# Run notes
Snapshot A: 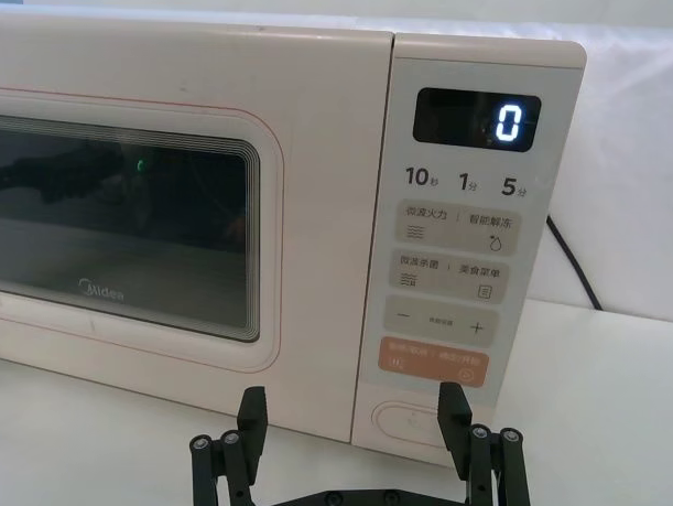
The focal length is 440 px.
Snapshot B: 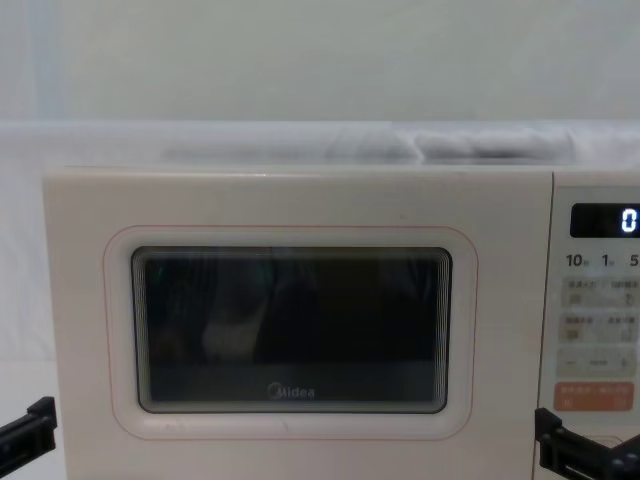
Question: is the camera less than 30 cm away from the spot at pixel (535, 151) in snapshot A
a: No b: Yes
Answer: b: Yes

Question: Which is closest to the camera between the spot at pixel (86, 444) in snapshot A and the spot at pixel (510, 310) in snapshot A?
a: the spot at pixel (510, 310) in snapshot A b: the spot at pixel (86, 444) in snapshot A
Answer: a: the spot at pixel (510, 310) in snapshot A

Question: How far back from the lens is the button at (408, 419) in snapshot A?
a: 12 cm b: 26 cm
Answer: b: 26 cm

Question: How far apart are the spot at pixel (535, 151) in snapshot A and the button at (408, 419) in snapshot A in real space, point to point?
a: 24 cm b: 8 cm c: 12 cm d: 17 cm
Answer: d: 17 cm

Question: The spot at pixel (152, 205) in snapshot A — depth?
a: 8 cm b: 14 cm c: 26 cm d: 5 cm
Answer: c: 26 cm

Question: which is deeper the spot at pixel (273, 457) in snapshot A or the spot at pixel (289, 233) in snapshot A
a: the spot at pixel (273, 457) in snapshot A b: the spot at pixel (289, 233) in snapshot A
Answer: a: the spot at pixel (273, 457) in snapshot A

